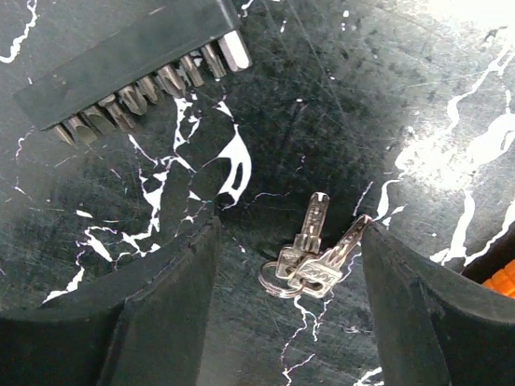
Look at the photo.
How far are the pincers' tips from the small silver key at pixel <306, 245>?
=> Around 1.1cm.
